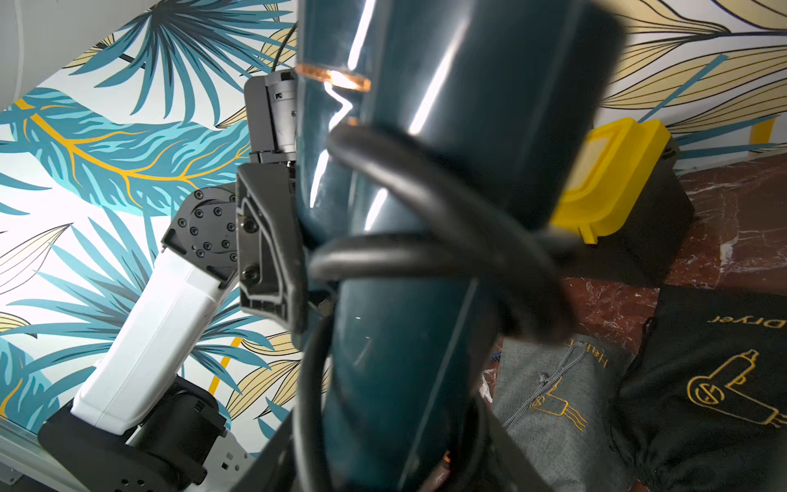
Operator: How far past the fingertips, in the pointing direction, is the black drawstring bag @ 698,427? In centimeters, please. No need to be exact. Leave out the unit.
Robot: 8
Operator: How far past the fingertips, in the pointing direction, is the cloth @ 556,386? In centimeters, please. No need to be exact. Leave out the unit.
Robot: 17
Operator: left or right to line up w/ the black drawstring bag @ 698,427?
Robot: right
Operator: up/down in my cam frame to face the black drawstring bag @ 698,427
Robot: down
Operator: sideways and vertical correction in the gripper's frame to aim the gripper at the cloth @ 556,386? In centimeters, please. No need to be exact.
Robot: 20 to the right and 21 down
